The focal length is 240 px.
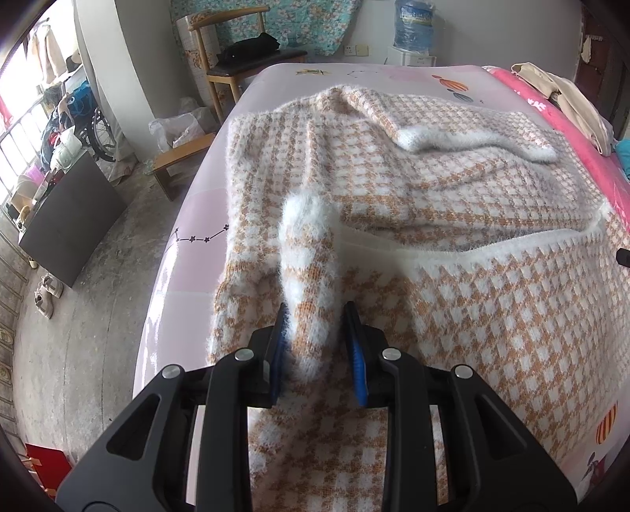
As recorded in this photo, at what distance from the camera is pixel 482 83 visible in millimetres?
345

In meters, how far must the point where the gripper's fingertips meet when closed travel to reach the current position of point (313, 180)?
0.083

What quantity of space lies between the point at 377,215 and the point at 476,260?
0.213ft

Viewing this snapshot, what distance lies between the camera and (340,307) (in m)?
0.098

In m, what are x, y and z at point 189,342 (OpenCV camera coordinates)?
(-0.081, 0.058, 0.131)

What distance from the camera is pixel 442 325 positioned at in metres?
0.104

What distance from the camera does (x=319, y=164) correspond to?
164 mm

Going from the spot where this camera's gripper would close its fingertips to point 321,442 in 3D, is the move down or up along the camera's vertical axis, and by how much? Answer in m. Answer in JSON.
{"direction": "down", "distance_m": 0.052}

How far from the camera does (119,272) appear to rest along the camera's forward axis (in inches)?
29.46

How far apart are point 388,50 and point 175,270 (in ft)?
6.035

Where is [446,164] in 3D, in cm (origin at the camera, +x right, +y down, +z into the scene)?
(9.9, -6.7, 15.8)

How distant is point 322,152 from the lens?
172mm

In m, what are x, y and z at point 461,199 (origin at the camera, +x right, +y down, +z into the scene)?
(0.094, -0.033, 0.135)

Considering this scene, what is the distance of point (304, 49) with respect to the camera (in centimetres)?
116.9

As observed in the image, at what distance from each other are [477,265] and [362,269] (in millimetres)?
68

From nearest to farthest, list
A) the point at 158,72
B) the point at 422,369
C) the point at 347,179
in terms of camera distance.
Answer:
1. the point at 422,369
2. the point at 347,179
3. the point at 158,72

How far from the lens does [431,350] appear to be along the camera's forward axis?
0.326 feet

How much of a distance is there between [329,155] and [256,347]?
0.467 ft

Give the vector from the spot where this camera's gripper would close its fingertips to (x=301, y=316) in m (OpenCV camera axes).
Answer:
(-0.006, -0.010, -0.041)

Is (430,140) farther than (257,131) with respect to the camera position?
No

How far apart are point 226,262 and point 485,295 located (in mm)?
144

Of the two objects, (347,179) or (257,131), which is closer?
(347,179)

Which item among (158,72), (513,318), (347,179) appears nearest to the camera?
(513,318)

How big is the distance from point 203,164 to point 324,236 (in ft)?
0.708

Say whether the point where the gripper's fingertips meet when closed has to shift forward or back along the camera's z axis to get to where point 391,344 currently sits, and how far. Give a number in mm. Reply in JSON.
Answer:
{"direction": "back", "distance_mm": 22}

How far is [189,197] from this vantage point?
20.8 cm

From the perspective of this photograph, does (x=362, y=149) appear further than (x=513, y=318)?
Yes
